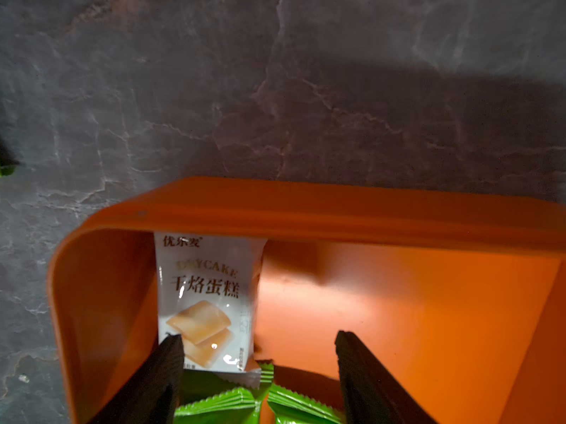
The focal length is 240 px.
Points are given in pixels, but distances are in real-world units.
distance from the spot at x=119, y=337 to the spot at x=519, y=340 ... 18 centimeters
the spot at x=236, y=381 z distance from camera ... 12 centimeters
the spot at x=483, y=387 ↔ the spot at x=524, y=341 distance ... 3 centimeters
the spot at x=519, y=340 depth estimate ... 13 centimeters
depth to the spot at x=524, y=341 ... 13 centimeters
the spot at x=110, y=20 depth ... 9 centimeters
viewer distance to the spot at x=408, y=133 ... 11 centimeters
depth at the spot at x=483, y=387 ... 14 centimeters
